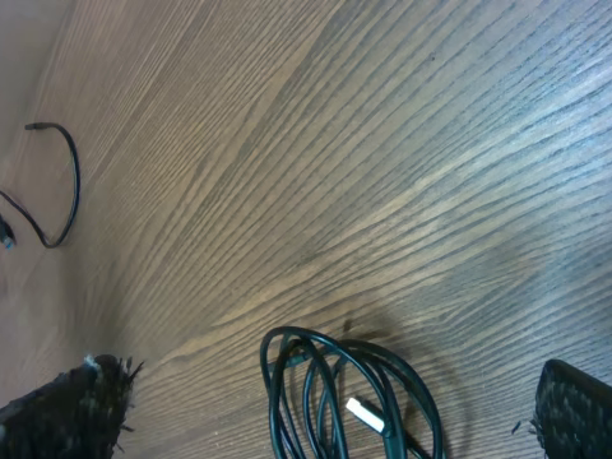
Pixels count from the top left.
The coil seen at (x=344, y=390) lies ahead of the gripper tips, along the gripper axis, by 5.6 inches.
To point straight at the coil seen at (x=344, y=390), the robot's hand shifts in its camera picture down.
